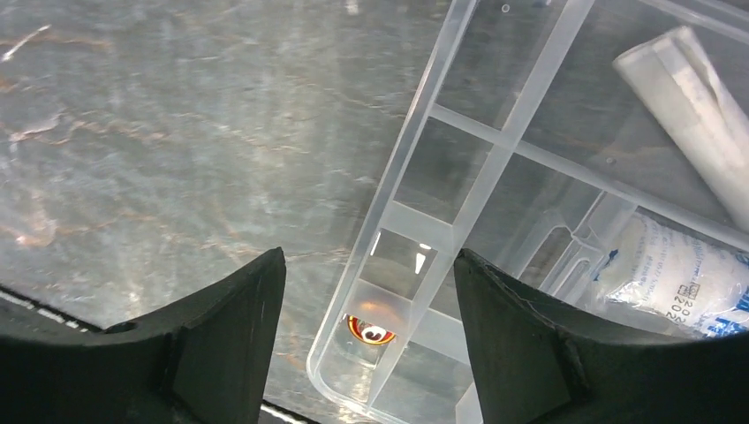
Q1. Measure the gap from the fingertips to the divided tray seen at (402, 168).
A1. 4.2 centimeters

